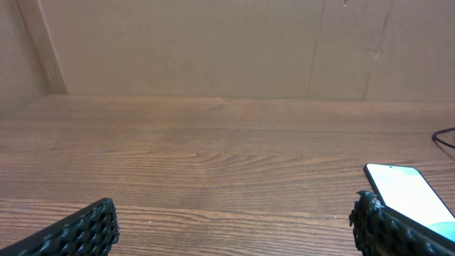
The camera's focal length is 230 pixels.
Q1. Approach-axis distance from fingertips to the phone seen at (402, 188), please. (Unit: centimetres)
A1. About 17.9 cm

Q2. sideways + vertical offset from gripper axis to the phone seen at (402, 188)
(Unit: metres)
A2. 0.242 m to the right and 0.142 m down

